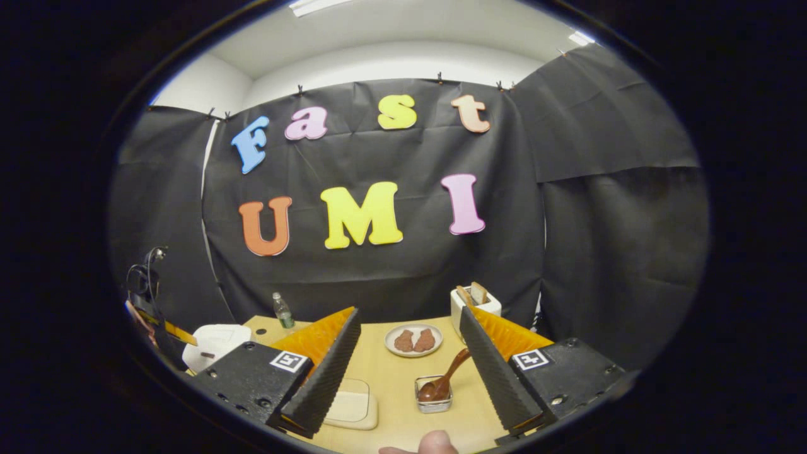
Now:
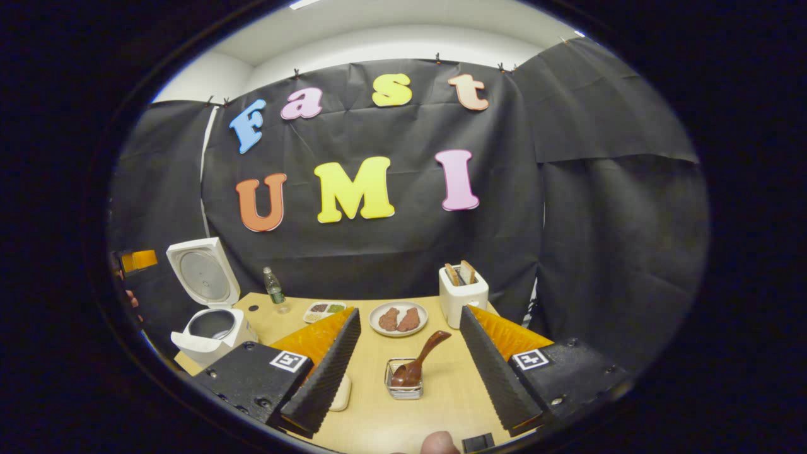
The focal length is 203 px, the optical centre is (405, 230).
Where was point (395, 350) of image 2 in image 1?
[415, 369]
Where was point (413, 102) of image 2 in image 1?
[418, 125]
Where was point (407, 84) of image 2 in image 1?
[412, 106]
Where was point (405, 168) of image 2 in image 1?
[412, 193]
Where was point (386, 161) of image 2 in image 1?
[393, 186]
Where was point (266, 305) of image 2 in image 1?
[274, 329]
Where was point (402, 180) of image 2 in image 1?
[410, 205]
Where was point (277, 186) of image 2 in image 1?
[282, 210]
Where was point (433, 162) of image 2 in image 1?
[439, 187]
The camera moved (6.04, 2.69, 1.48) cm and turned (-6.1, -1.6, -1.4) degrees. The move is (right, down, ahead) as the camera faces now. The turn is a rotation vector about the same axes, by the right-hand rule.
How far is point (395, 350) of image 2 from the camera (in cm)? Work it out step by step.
Same point in image 1: (415, 369)
Lens distortion: too large to triangulate
Depth: about 47.0 cm
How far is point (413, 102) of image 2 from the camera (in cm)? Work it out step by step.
Same point in image 1: (418, 125)
Lens distortion: too large to triangulate
Depth: about 77.1 cm
